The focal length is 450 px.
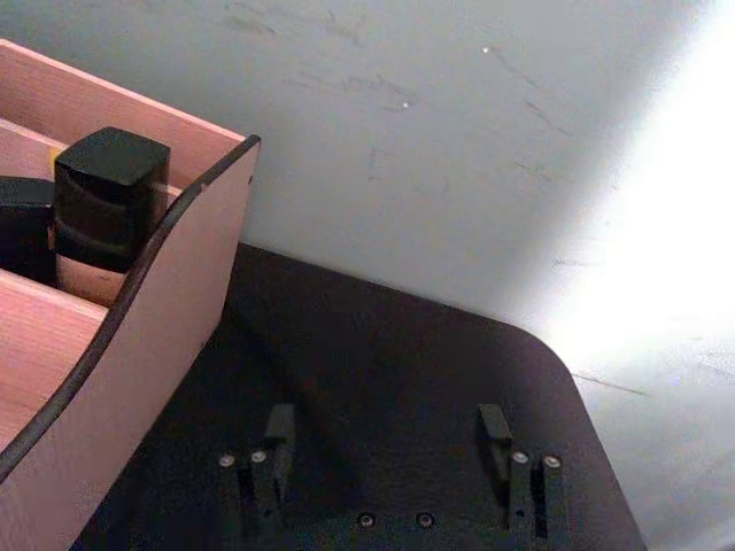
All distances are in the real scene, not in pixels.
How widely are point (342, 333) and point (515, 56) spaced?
227 millimetres

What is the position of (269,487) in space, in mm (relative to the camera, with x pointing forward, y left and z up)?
(125, 27, -59)

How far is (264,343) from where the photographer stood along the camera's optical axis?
1.009 ft

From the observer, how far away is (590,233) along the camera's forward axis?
1.242 ft

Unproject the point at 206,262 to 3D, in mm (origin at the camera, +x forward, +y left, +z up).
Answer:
(222, 78, 7)

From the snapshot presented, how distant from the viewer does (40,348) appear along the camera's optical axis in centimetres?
16.9

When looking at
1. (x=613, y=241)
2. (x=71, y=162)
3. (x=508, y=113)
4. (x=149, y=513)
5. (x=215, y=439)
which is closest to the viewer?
(x=71, y=162)

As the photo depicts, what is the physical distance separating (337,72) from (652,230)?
286 millimetres

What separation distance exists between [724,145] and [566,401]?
0.742ft

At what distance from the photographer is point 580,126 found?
326 millimetres

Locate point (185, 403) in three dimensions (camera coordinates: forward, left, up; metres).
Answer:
(0.254, 0.101, -0.072)

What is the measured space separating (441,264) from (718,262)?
241 mm

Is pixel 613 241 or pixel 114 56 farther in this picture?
pixel 613 241

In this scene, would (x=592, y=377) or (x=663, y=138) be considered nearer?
(x=663, y=138)

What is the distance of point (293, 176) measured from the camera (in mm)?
357

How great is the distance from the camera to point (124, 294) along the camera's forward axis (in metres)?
0.150

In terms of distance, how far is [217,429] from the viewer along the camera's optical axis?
0.248 meters

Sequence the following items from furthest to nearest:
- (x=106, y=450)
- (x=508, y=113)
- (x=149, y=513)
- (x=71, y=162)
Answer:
(x=508, y=113)
(x=149, y=513)
(x=106, y=450)
(x=71, y=162)

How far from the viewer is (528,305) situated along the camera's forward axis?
42.7cm

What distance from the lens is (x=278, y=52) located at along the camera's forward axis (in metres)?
0.302

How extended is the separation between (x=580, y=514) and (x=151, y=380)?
272 mm

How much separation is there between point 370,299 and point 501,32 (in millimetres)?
219

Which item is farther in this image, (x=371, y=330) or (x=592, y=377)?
(x=592, y=377)
